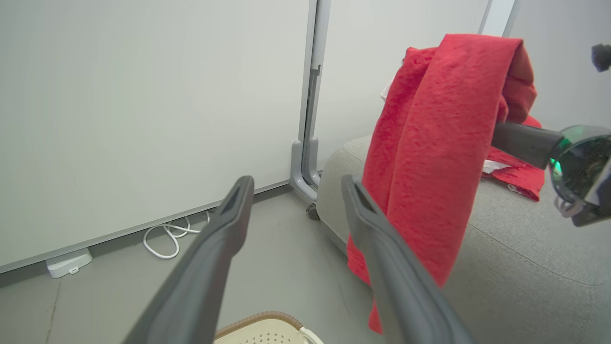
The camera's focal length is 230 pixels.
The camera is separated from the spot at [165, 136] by 581 mm.
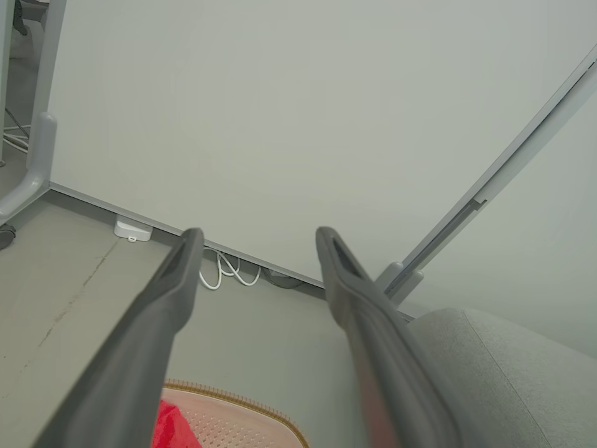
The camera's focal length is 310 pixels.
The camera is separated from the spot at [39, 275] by 551 mm.
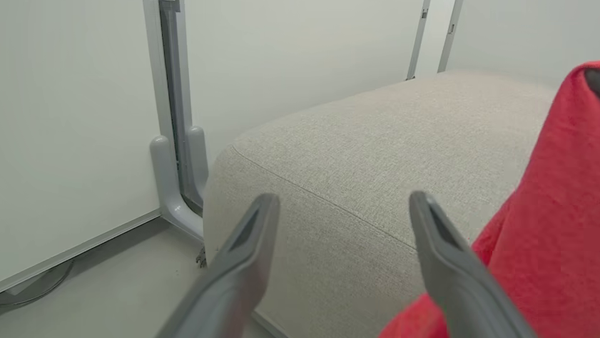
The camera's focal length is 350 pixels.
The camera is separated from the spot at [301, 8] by 861 mm.
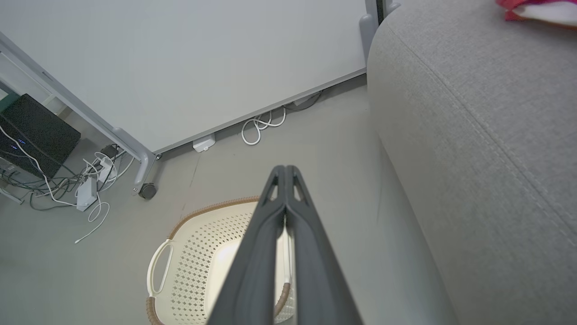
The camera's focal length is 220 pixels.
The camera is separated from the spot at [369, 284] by 423 mm.
